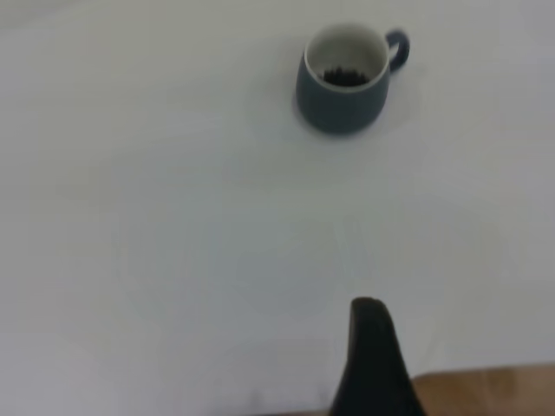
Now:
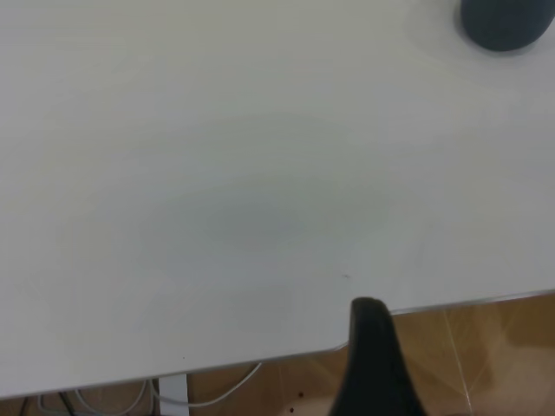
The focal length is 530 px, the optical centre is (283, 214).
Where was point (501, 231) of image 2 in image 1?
[541, 301]
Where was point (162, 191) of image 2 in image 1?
[212, 239]
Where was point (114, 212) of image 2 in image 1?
[166, 259]
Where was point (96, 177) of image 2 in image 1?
[151, 222]
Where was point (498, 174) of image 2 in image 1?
[541, 241]
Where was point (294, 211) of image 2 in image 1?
[337, 267]
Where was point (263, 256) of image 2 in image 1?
[305, 310]
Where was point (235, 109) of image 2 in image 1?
[284, 160]
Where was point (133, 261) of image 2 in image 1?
[182, 308]
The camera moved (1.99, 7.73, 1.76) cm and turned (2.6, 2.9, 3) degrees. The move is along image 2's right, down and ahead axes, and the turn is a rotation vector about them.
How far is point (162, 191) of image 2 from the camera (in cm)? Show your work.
In image 1: (212, 239)
Lens distortion: small
Without the rotation = (212, 239) rotated by (-2.6, -2.9, -3) degrees = (186, 268)
Shift in y = 268 − 191 = 77 px
Pixels from centre = 268 − 214 = 54 px
Depth = (focal length × move down − pixels from centre × move ahead) / shift = (530 × 7.73 − 54 × 1.76) / 77 = (4096.9 − 95.04) / 77 = 4001.86 / 77 = 52.0 cm
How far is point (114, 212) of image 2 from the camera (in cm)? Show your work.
In image 1: (166, 259)
Lens distortion: small
Without the rotation = (166, 259) rotated by (-2.6, -2.9, -3) degrees = (140, 291)
Shift in y = 291 − 212 = 79 px
Pixels from centre = 291 − 214 = 77 px
Depth = (focal length × move down − pixels from centre × move ahead) / shift = (530 × 7.73 − 77 × 1.76) / 79 = (4096.9 − 135.52) / 79 = 3961.38 / 79 = 50.1 cm
